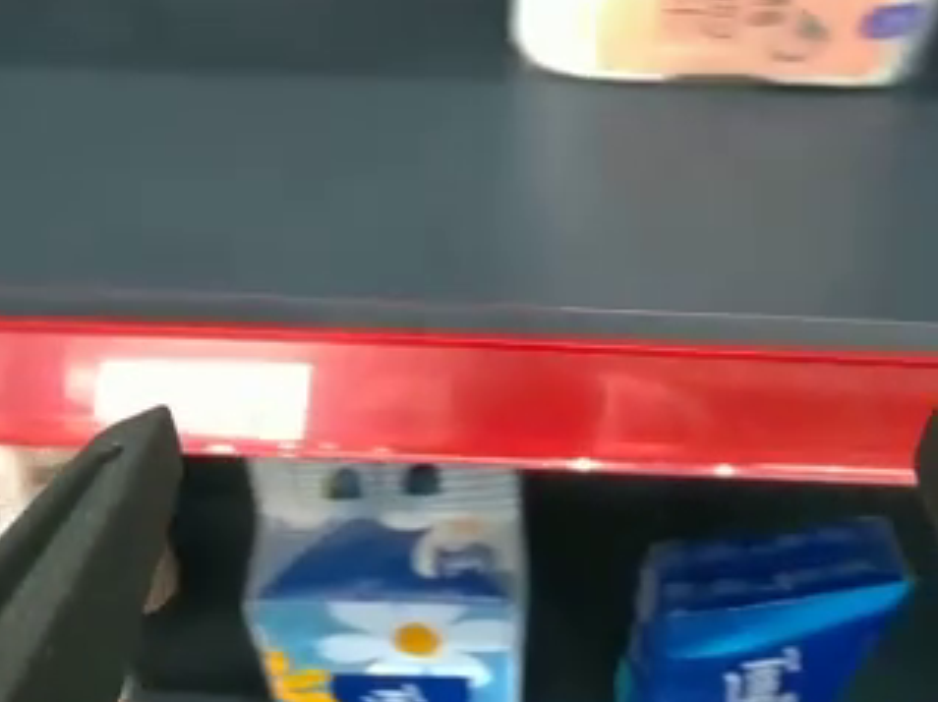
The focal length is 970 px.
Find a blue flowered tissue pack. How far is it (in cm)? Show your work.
Pixel: (762, 609)
Edge pixels: (633, 645), (893, 612)
Size in the image = sqrt((893 - 633)^2 + (645 - 612)^2) = 262 px
Actual size ≈ 14.4 cm
Depth = focal length * actual size / size in the image = 970 * 14.4 / 262 = 53.3 cm
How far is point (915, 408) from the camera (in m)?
0.26
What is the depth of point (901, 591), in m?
0.52
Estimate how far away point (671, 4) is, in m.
0.34
